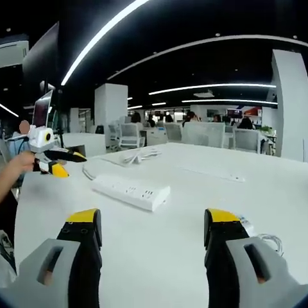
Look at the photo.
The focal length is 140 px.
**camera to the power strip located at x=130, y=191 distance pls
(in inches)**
Somewhere near 12.0 in.

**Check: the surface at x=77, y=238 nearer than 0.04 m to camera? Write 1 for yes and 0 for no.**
0

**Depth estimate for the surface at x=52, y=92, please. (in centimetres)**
61.3 cm from the camera.

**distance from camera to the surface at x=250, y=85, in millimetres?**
That's 3372 mm.

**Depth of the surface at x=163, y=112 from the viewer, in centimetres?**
It's about 521.1 cm away.

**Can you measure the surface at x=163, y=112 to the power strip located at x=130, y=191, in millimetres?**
Straight line: 5223 mm.

